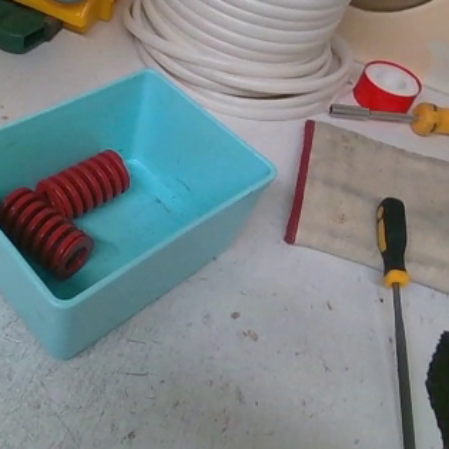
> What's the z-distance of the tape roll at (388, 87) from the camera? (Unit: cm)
It's about 46.5 cm away.
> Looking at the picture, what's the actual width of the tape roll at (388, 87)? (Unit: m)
Around 0.048 m across.
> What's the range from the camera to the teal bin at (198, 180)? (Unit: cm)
It's roughly 34.5 cm from the lens.
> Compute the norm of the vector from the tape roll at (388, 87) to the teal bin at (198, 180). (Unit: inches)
Looks like 8.8 in.
